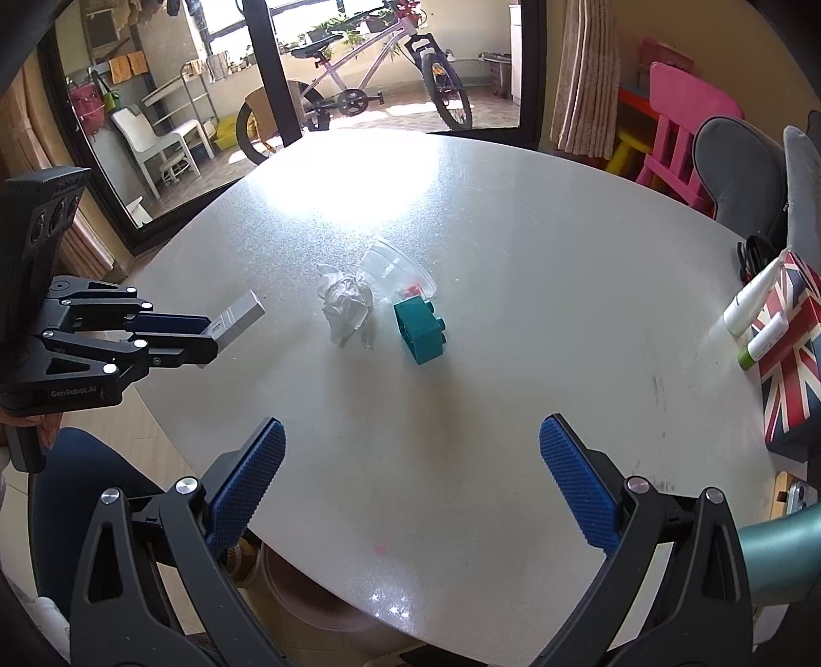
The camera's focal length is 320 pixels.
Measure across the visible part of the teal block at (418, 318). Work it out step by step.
Actual span ≈ 4.3 cm
Endpoints: (408, 299), (437, 356)
Span in pixels = √((437 − 408)² + (356 − 299)²) = 64 px
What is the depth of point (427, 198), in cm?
33.0
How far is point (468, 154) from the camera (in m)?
0.391
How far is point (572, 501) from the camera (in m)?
0.080
